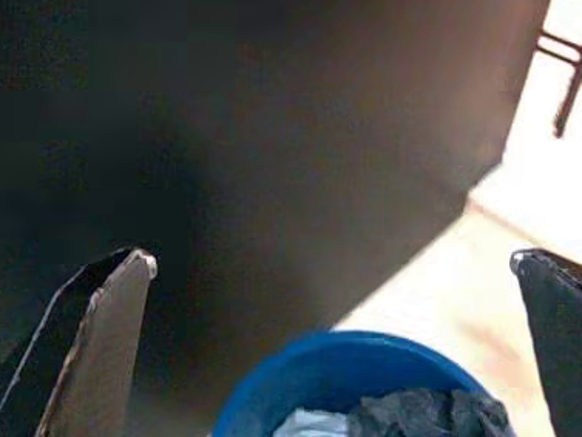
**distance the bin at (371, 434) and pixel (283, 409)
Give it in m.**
0.104 meters

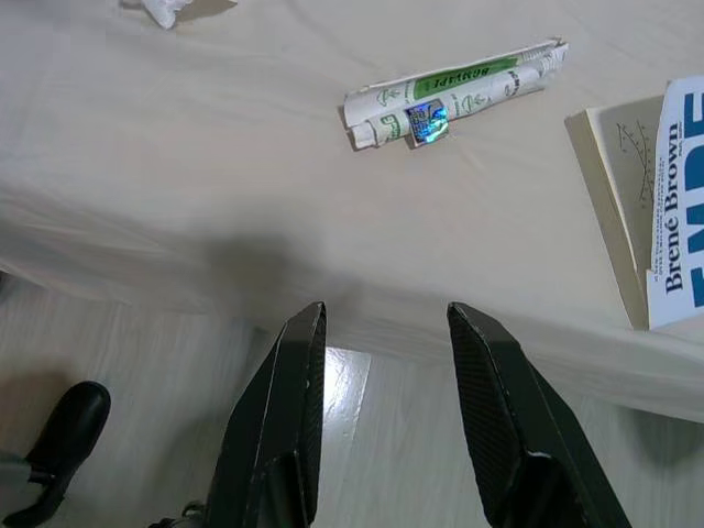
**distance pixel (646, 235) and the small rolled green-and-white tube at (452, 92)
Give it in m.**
0.166 meters

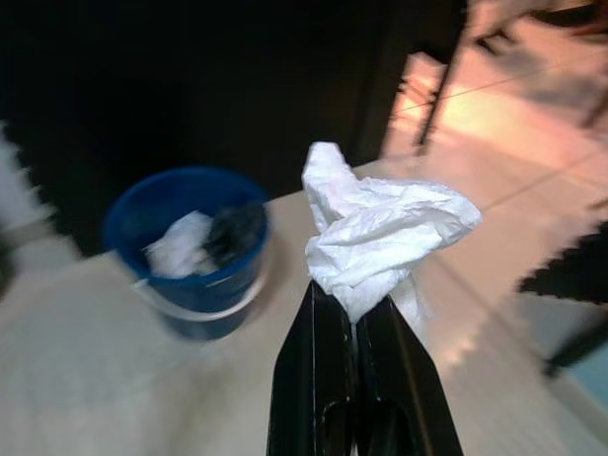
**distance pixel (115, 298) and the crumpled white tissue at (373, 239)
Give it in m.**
0.972 meters

